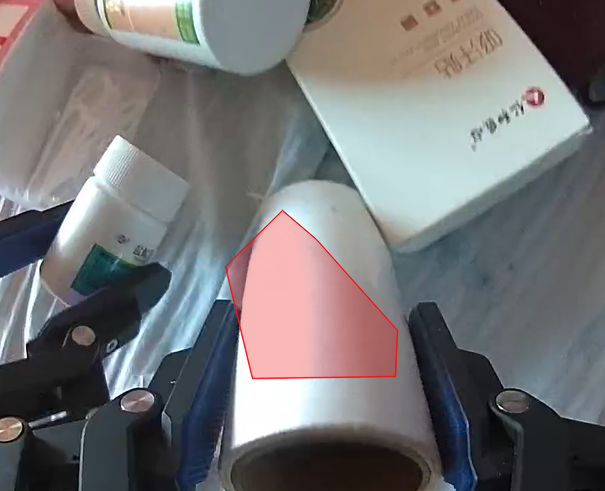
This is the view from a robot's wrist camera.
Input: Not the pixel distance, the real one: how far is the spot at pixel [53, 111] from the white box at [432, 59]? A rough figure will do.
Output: 7 in
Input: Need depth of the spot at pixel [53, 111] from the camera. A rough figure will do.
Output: 7 in
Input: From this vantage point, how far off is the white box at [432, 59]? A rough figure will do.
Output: 5 in
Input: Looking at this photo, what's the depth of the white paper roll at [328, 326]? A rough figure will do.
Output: 4 in
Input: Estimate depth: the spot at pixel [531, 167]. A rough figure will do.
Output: 5 in
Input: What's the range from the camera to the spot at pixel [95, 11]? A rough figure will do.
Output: 6 in
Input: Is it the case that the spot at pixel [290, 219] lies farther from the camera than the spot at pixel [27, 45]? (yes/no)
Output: no
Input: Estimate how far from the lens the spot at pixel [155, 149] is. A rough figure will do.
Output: 7 in
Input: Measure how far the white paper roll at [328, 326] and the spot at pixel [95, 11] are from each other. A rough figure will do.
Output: 6 in
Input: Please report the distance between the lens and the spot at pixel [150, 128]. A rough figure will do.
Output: 7 in
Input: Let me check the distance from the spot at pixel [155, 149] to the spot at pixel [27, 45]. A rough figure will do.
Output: 3 in
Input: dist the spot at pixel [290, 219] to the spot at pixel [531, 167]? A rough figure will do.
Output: 3 in
